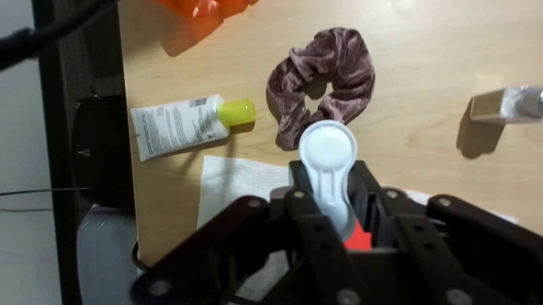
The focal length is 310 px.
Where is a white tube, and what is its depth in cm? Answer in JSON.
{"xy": [176, 127], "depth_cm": 29.0}
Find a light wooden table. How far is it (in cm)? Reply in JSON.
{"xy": [424, 55], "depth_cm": 27.3}
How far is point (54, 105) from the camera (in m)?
1.108
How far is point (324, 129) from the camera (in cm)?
16.7
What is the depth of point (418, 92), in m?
0.276
